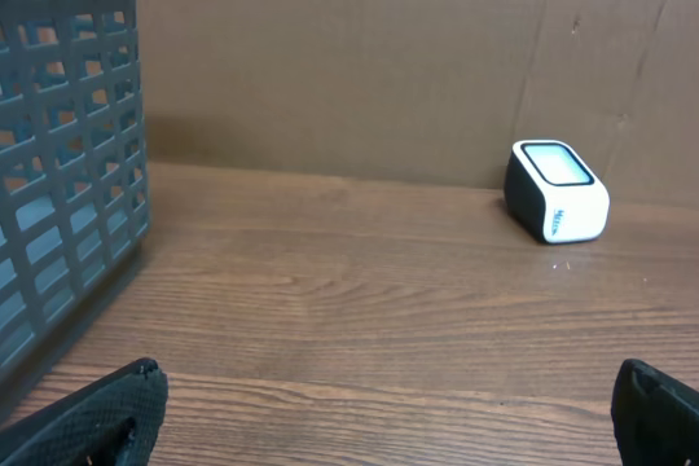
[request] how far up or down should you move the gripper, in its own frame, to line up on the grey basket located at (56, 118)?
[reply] 2.3cm up
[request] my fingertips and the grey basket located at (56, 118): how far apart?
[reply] ~28.0cm
